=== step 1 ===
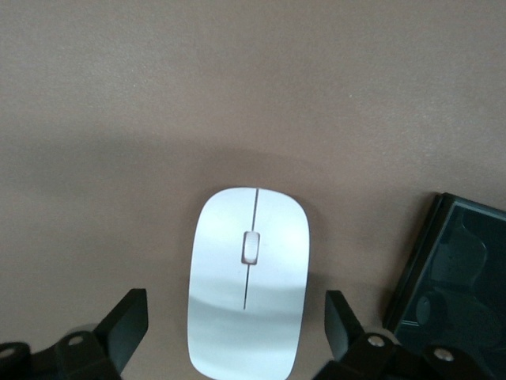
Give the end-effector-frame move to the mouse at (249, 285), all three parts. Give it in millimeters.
Right 8 mm; up 21 mm; back 20 mm
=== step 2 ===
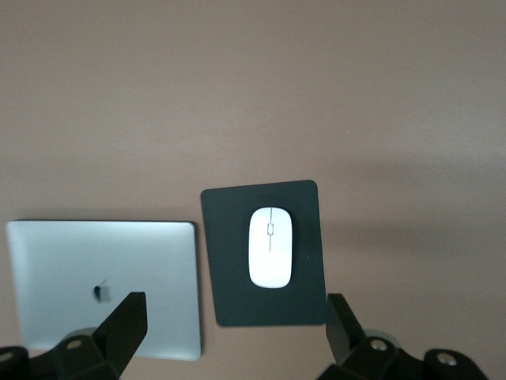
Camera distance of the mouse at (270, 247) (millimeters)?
Around 413 mm
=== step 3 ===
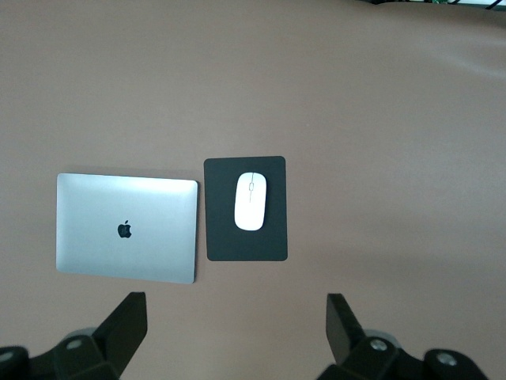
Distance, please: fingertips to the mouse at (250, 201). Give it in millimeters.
Around 436 mm
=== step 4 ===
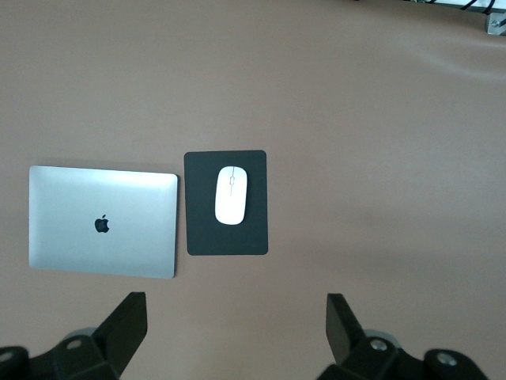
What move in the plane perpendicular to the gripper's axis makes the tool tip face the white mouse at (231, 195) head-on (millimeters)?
Left 37 mm; up 19 mm
